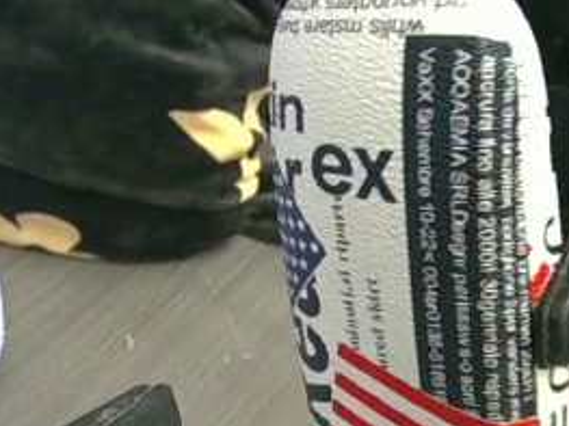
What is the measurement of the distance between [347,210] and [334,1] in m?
0.039

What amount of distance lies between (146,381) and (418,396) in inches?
18.90

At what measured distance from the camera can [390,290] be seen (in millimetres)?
164

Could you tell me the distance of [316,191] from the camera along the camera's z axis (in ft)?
0.562

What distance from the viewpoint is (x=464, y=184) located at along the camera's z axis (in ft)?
0.487

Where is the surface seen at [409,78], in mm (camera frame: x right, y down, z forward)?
(22, -23, 150)

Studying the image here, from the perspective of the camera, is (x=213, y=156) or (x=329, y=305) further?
(x=213, y=156)

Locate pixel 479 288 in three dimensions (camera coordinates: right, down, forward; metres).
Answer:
(0.036, 0.014, 0.152)

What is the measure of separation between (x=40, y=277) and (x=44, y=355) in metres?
0.074

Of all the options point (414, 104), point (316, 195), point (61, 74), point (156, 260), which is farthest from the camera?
point (156, 260)

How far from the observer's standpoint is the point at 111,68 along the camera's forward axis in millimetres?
604

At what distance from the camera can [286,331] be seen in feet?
2.264

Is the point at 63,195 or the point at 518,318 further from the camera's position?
the point at 63,195

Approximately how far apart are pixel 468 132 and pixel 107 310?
548 millimetres

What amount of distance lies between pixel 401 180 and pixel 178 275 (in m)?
0.564

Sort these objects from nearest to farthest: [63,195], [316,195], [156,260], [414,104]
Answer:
1. [414,104]
2. [316,195]
3. [63,195]
4. [156,260]

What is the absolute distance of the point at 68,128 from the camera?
613 millimetres

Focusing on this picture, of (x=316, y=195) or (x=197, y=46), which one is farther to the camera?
(x=197, y=46)

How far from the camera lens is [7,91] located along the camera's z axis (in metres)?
0.604

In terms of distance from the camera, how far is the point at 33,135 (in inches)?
24.09

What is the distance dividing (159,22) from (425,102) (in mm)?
487

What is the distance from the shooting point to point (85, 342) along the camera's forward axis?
635mm

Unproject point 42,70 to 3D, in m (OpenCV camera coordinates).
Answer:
(-0.157, -0.092, 0.601)
